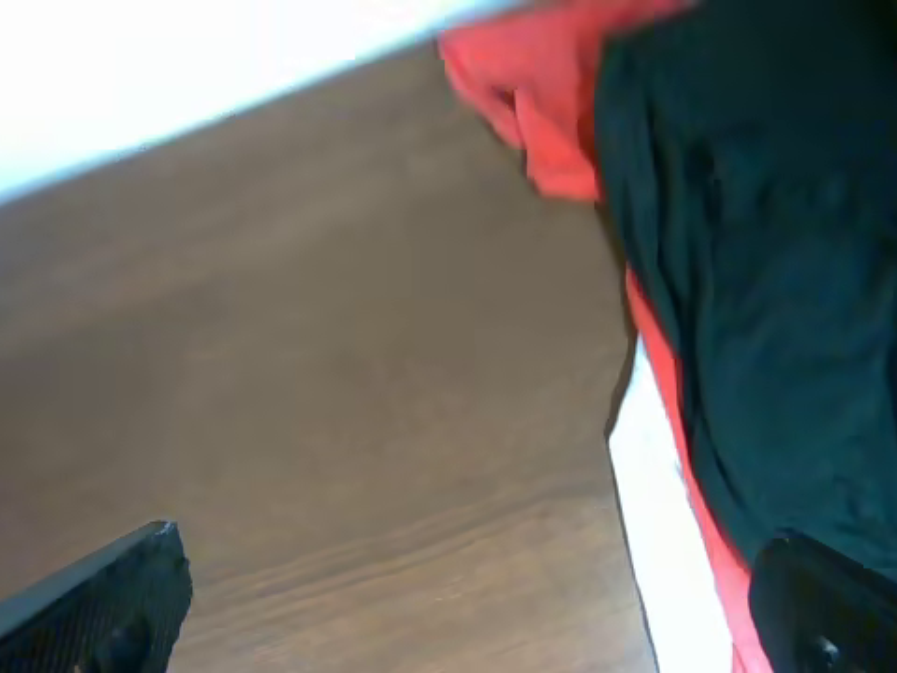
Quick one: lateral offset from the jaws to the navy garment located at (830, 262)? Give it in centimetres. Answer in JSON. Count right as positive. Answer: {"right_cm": 25.8}
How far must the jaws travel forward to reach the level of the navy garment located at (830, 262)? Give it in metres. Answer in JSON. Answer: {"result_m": 0.347}
